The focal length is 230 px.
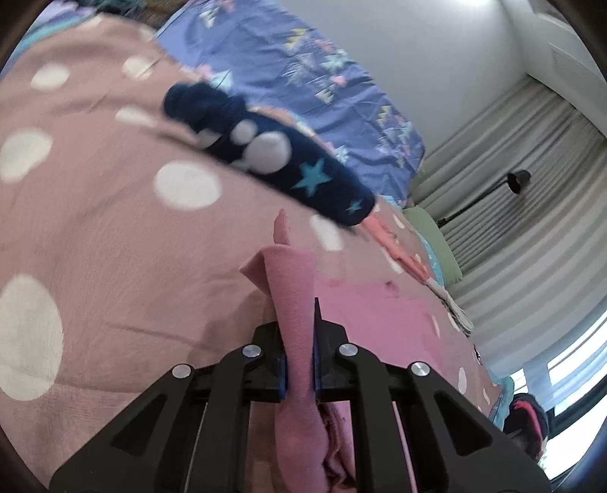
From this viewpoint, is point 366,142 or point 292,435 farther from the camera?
point 366,142

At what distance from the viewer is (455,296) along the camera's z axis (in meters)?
1.185

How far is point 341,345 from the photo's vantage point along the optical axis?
79 mm

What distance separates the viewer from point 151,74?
11.30 inches

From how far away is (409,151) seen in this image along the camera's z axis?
3.872ft

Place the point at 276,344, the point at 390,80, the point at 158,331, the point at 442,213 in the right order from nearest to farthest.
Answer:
the point at 276,344 → the point at 158,331 → the point at 390,80 → the point at 442,213

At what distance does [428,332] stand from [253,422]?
1.212ft

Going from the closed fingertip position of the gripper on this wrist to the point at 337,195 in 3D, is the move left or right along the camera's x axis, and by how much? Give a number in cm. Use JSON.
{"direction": "right", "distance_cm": 5.7}

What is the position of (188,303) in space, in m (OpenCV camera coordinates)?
(-0.072, 0.037, 0.134)

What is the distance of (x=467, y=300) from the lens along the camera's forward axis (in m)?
1.122

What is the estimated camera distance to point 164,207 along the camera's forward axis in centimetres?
16.4

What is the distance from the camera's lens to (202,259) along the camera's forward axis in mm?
162

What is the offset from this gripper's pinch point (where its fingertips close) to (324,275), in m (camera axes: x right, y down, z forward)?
(0.026, -0.003, 0.126)

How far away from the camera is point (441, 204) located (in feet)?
4.528

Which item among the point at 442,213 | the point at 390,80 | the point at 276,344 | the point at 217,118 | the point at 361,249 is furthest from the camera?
the point at 442,213

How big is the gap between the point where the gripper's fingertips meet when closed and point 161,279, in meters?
0.091

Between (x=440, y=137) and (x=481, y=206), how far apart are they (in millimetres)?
613

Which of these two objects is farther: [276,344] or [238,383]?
[276,344]

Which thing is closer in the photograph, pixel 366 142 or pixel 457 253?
pixel 366 142

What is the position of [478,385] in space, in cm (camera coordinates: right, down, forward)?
(53.0, 41.6, 44.9)

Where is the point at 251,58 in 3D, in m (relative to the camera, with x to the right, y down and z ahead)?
(-0.179, -0.685, 0.633)

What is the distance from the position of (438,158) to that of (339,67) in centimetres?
111.2

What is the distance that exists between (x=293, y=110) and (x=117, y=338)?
928 millimetres

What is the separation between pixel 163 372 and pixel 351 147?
109.5 cm

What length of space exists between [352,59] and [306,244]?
100.3 centimetres

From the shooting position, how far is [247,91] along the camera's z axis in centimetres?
68.0

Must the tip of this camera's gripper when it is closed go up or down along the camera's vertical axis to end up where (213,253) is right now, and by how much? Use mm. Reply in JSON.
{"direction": "up", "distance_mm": 29}
